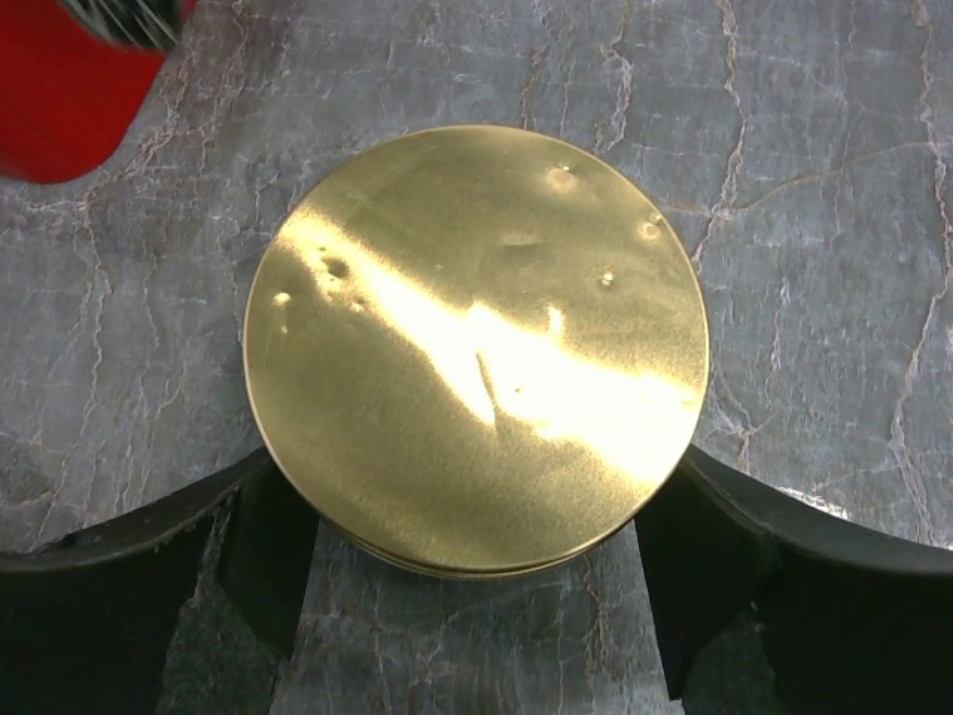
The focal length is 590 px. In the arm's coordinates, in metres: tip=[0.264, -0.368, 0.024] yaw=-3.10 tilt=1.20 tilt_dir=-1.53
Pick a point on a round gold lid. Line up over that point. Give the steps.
Round gold lid: at (478, 331)
Where the gripper would land: (479, 432)
Gap right in the picture ≈ 0.001 m
Gap up in the picture ≈ 0.007 m
Picture right, in the arm's axes = (cos(yaw), sin(yaw)) = (cos(-3.10), sin(-3.10)) = (-0.999, -0.042)
Picture up, in the arm's axes = (-sin(yaw), cos(yaw)) = (0.042, -0.999)
Move = gap right × picture right + gap up × picture up = 0.001 × (-0.999, -0.042) + 0.007 × (0.042, -0.999) = (-0.001, -0.007) m
New position = tip + move = (0.264, -0.368) + (-0.001, -0.007) = (0.263, -0.375) m
Length of the move = √((-0.001)² + (-0.007)²) = 0.007 m
Lined up before the move (within 0.02 m)? 0.007 < 0.02, so yes
